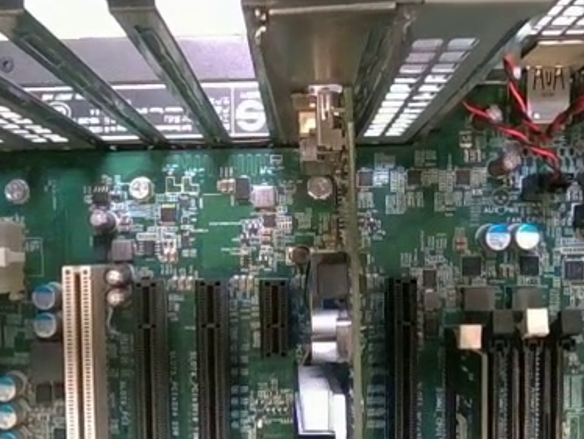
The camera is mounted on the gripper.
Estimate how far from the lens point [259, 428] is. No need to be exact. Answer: About 8 in
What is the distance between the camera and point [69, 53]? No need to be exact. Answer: About 5 in
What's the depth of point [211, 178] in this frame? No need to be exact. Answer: About 8 in
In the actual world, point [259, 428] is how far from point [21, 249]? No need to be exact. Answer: About 4 in
